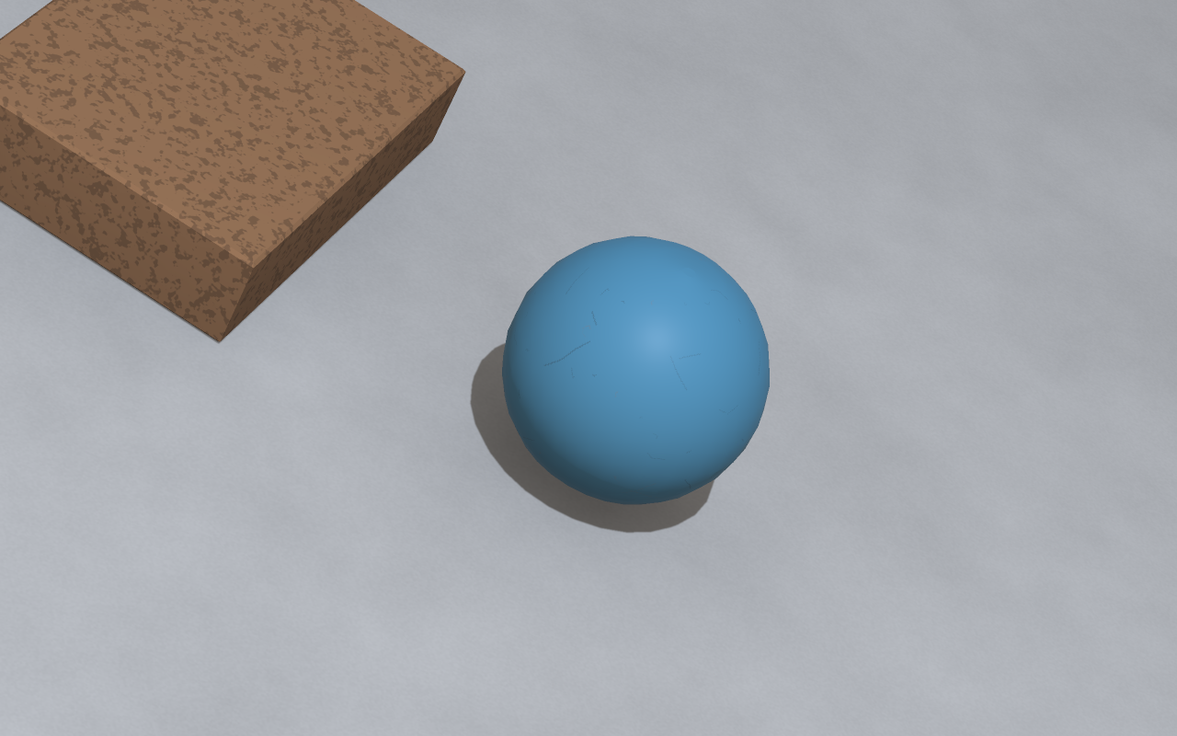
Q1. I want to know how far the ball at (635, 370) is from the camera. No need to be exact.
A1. 0.77 m

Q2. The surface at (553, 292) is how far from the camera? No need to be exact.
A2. 0.79 m

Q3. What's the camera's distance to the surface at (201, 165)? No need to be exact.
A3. 0.80 m

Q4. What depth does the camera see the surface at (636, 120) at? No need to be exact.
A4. 0.93 m

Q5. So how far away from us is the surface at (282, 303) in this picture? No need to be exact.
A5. 0.82 m

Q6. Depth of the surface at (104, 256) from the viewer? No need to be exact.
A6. 0.80 m

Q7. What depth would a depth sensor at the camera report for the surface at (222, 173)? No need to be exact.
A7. 0.81 m

